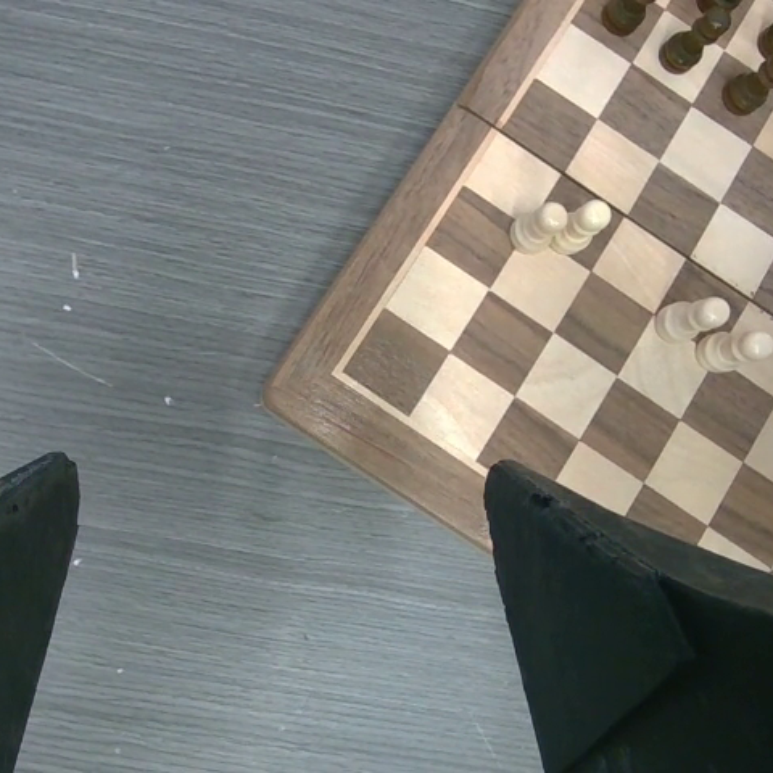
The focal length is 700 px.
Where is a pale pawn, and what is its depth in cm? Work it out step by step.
Location: (686, 318)
Opposite edges: (655, 325), (728, 314)
Size in pixels = √((728 - 655)² + (325 - 314)²) = 74 px
Real size ≈ 2.6 cm
Depth = focal length · real size / size in pixels = 700 · 2.6 / 74 = 24.6 cm
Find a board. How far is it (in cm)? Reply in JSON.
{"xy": [479, 355], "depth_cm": 27.0}
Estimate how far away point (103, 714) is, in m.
0.270
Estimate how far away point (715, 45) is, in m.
0.290
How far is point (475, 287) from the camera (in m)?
0.272
